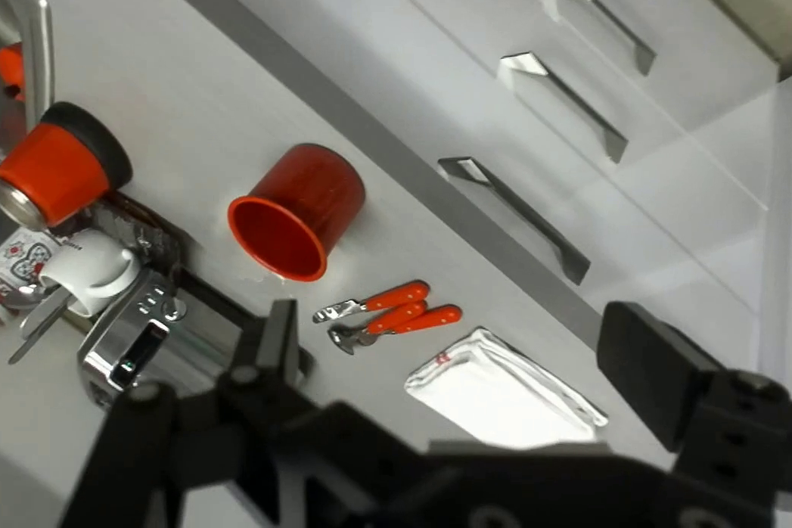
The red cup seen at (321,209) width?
About 3.0 in

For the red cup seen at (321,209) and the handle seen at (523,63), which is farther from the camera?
The handle

